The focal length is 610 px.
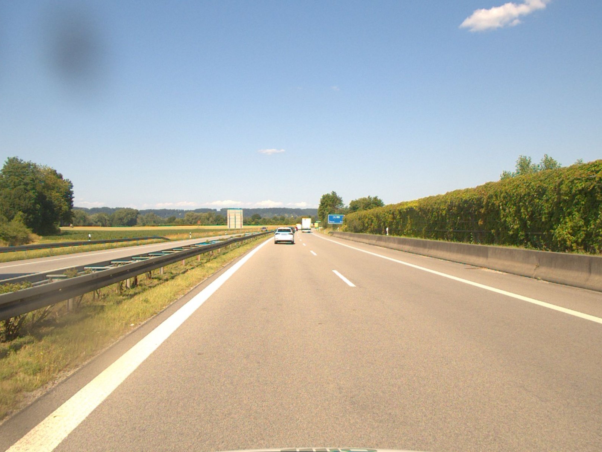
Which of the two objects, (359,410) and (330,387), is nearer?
(359,410)

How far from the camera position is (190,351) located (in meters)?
7.77

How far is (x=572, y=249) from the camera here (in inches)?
831

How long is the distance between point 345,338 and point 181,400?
3603 millimetres

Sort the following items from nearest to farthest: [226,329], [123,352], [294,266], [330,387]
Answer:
1. [330,387]
2. [123,352]
3. [226,329]
4. [294,266]

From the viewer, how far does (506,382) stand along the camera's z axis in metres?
6.28

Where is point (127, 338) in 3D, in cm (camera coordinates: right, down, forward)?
(-248, 153, 868)

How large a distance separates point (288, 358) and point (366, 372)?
1120 mm

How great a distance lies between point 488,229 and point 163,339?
24132 mm

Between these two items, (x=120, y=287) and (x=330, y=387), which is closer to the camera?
(x=330, y=387)

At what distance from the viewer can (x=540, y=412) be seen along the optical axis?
527 cm

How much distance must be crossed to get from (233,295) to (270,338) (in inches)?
207

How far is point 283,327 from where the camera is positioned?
9580 mm

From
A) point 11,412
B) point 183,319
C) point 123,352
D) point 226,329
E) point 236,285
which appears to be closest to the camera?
point 11,412

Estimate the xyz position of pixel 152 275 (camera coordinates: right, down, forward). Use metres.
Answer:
(-4.04, 1.27, 16.55)

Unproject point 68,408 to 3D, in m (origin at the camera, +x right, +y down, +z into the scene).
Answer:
(-2.03, 1.52, 5.30)

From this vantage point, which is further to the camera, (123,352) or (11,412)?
(123,352)

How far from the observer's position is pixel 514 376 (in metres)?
6.60

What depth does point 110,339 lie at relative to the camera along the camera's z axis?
844 cm

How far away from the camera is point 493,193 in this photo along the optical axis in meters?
28.4

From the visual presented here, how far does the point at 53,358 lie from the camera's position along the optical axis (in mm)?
7254

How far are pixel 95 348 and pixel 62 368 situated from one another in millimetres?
897

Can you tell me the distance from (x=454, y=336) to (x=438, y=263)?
1772 cm
